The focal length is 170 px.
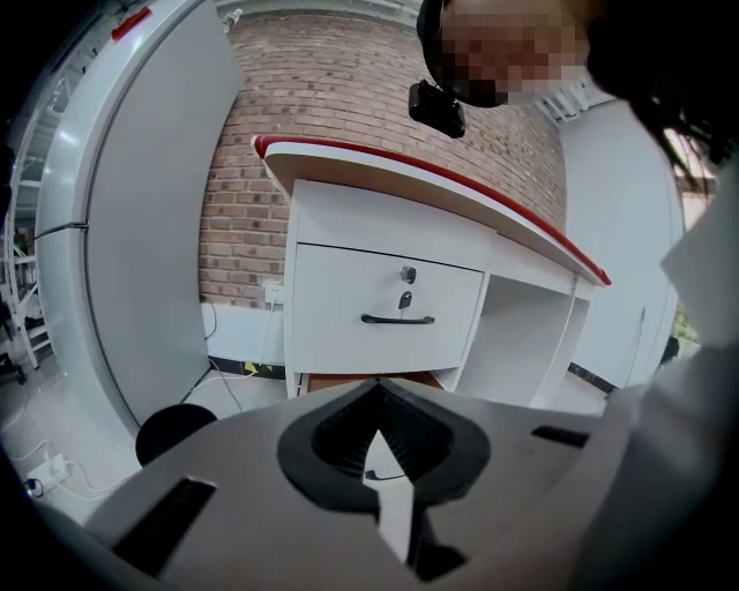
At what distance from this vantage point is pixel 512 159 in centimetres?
82.7

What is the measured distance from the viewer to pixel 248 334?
0.729 metres

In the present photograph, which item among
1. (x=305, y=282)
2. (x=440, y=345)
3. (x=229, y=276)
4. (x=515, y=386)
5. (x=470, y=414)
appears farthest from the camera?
(x=229, y=276)

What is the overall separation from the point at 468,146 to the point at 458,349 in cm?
113.8

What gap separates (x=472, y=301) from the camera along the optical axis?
0.917ft

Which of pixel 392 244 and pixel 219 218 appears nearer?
pixel 392 244

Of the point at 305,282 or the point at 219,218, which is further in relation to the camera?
the point at 219,218

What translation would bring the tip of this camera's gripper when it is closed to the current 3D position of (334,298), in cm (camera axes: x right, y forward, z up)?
(-5.6, 11.8, 4.6)

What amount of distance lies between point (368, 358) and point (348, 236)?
182 millimetres

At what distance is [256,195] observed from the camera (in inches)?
24.68

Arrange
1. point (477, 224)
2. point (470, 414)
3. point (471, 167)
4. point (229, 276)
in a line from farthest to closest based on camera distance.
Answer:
point (471, 167)
point (229, 276)
point (477, 224)
point (470, 414)

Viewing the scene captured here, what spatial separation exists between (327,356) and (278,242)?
644 millimetres

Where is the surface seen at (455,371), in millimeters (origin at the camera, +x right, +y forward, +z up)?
(171, 312, -158)

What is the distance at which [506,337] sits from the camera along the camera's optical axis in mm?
658

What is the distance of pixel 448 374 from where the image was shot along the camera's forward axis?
0.325 meters

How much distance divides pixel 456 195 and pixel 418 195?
0.048 meters

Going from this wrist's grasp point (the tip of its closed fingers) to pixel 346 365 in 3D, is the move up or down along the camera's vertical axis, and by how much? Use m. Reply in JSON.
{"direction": "down", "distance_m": 0.059}

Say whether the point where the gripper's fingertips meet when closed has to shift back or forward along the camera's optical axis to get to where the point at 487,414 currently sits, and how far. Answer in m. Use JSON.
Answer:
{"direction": "back", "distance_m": 0.059}

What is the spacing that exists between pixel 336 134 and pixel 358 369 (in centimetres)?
93.5

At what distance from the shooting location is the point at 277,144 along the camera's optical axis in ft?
0.402

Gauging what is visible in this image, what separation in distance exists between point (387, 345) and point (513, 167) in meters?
1.467

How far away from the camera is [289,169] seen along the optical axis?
157 millimetres

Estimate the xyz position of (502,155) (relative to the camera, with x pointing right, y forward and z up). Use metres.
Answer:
(0.882, 0.807, 0.916)

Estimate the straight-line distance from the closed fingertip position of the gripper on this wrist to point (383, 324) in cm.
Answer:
14.3

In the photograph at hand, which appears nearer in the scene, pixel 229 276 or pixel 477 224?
pixel 477 224

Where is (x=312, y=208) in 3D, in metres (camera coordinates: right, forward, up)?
(-0.071, 0.195, 0.103)

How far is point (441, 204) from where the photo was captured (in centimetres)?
21.4
